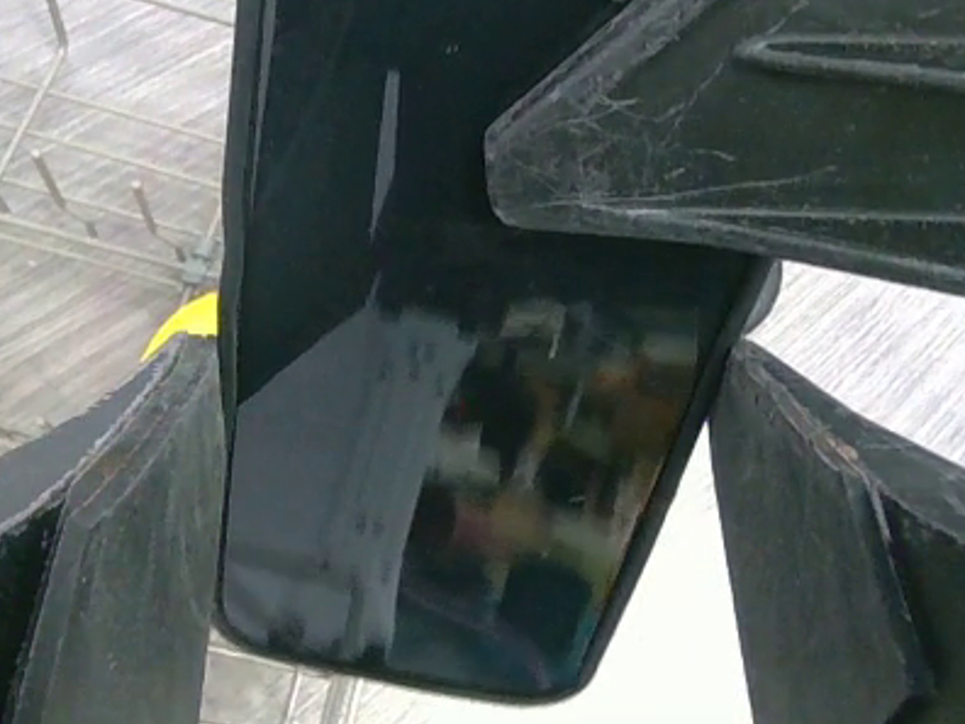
The gap between the jaw tips and the phone is about 2.0 centimetres.
